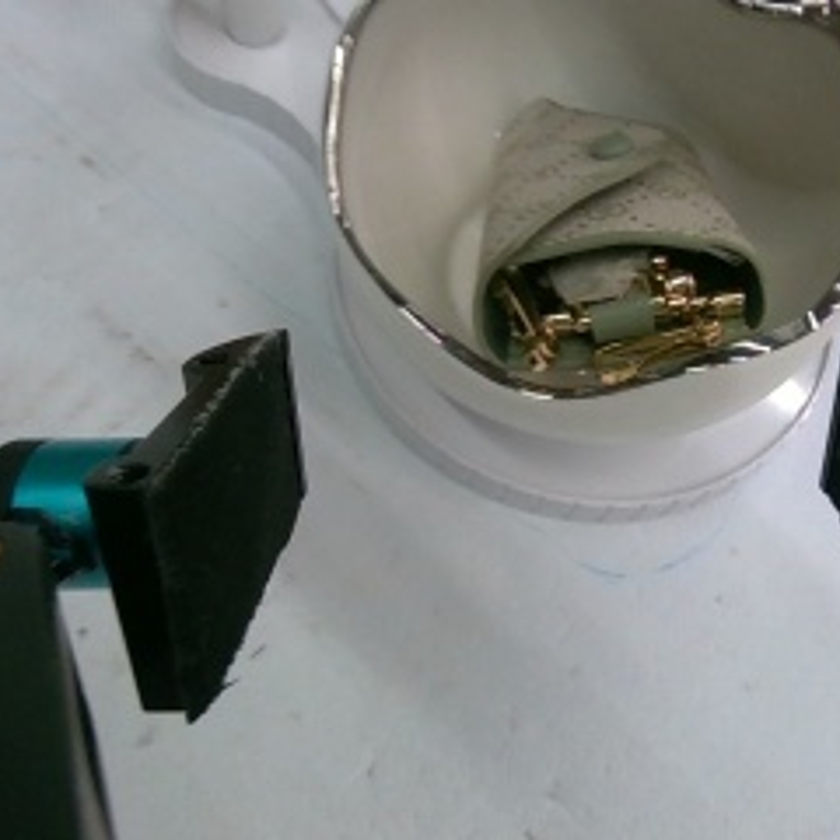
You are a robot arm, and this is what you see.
The key pouch width, in cm? Answer: 5.6
Which one is closer up, the white chrome-rimmed bowl or the key pouch? Answer: key pouch
